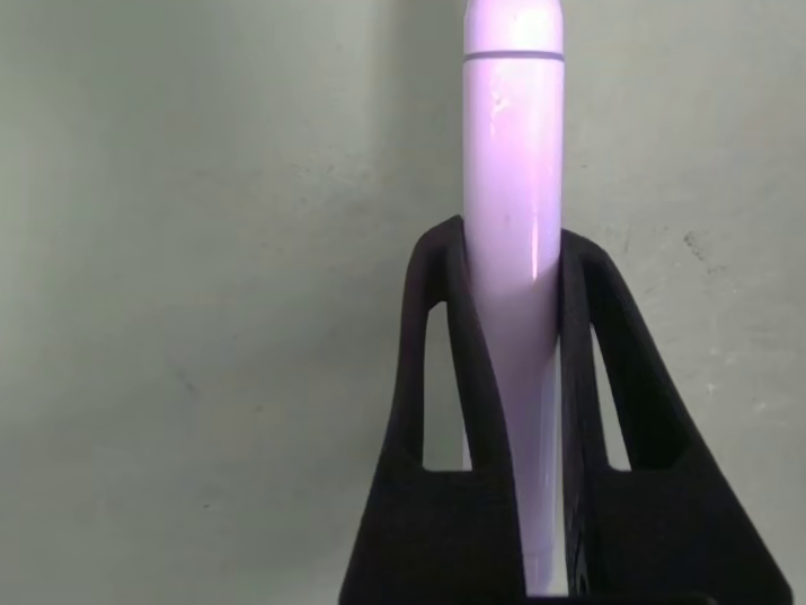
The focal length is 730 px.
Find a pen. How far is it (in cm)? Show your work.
Location: (513, 143)
Edges: (466, 226), (560, 226)
Span in pixels = 560 - 466 = 94 px
Physical span ≈ 1.9 cm
Distance from the camera = focal length * physical span / span in pixels = 730 * 1.9 / 94 = 14.8 cm
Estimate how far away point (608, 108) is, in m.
0.149
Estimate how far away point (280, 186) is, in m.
0.152
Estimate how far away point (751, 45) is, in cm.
14.8
